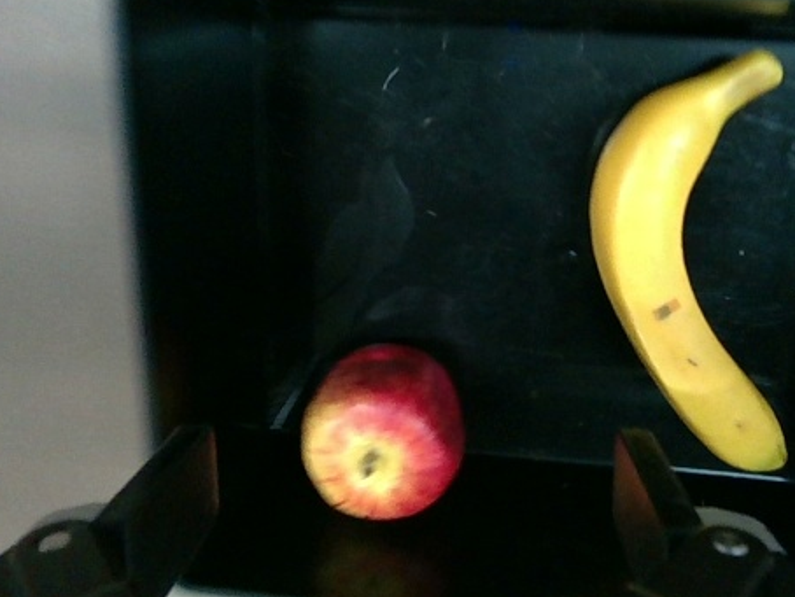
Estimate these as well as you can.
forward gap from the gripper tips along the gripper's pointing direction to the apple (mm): 113
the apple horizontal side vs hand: left
